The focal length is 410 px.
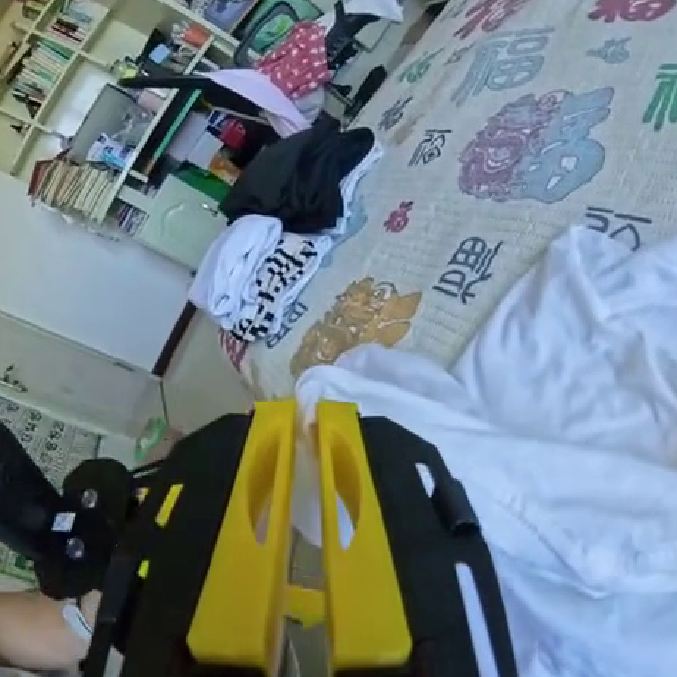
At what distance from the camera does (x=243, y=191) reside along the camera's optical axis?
709mm

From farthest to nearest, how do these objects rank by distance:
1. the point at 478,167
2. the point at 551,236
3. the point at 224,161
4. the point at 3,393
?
the point at 224,161 → the point at 3,393 → the point at 478,167 → the point at 551,236

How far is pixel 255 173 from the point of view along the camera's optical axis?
0.70 meters

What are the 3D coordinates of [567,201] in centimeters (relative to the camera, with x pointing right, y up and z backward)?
(20.4, 12.8, -33.5)

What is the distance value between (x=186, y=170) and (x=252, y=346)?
81.27 inches

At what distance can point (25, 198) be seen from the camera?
83.76 inches

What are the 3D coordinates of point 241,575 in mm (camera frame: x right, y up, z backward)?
(-17, -41, -63)

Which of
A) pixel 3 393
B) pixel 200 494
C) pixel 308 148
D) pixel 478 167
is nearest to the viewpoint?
pixel 200 494

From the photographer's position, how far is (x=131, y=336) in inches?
110.54

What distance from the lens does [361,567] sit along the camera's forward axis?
6.5cm

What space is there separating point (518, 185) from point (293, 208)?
327mm

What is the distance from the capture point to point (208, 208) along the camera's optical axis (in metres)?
2.25

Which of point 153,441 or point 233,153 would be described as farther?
point 233,153

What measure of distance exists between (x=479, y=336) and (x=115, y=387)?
2723 mm

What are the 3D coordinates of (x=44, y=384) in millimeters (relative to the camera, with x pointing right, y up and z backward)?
(-1683, -204, -1988)

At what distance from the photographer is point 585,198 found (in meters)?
0.32

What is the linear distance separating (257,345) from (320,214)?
0.746 feet

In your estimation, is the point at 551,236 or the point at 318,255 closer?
the point at 551,236

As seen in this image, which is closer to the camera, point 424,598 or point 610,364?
point 424,598

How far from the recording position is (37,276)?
2.33m

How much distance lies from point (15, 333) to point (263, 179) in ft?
8.30

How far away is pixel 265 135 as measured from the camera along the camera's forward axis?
2.47 m

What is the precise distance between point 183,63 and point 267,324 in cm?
217.8
